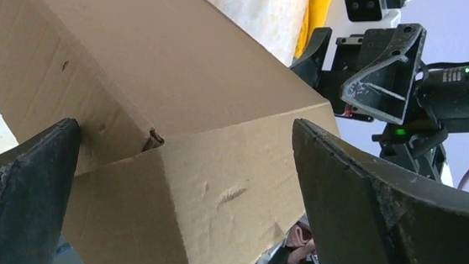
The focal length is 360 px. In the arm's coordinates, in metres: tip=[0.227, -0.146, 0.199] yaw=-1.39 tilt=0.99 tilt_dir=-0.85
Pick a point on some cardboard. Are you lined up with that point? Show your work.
Cardboard: pixel (95, 46)
Going straight down, the gripper lands at: (186, 127)
Error right in the image: about -0.007 m
Error up in the image: about 0.027 m
Image right, in the arm's axes = (cos(yaw), sin(yaw)) = (cos(-1.39), sin(-1.39)) = (0.180, -0.984)
Image up, in the arm's axes = (-sin(yaw), cos(yaw)) = (0.984, 0.180)
Move = error right * image right + error up * image up = -0.007 * (0.180, -0.984) + 0.027 * (0.984, 0.180) = (0.025, 0.012) m
Target = tip + move = (0.227, -0.146) + (0.025, 0.012) = (0.252, -0.134) m
Length of the move = sqrt(0.025^2 + 0.012^2) = 0.028 m
Lined up (within 0.02 m)? 0.028 >= 0.02, so no
